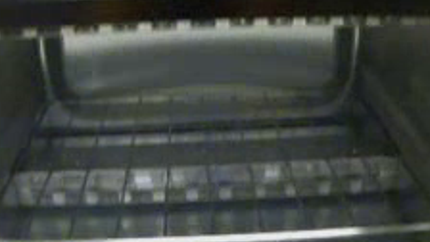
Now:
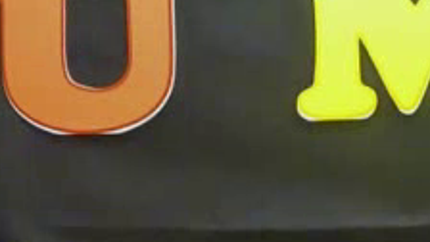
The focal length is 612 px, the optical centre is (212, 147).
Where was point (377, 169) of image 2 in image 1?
out of view
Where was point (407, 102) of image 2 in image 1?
out of view
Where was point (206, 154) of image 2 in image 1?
out of view
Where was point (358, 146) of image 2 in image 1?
out of view
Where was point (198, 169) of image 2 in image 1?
out of view
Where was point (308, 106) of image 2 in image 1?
out of view
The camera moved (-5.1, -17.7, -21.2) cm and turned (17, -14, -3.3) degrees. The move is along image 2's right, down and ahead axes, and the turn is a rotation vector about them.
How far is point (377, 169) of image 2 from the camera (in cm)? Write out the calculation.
Match in image 1: out of view, so can't triangulate
Depth by eye ≈ 79.4 cm
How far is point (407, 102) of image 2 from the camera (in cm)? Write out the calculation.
Match in image 1: out of view, so can't triangulate
Depth by eye ≈ 79.4 cm
